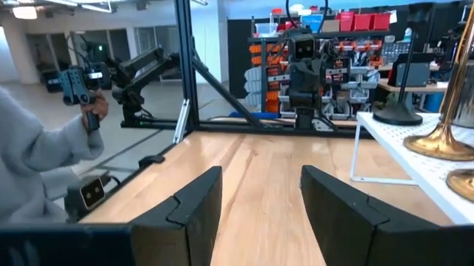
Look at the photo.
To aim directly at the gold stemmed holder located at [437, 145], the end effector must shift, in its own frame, down.
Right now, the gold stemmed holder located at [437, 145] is 10.0 inches from the gripper tips.
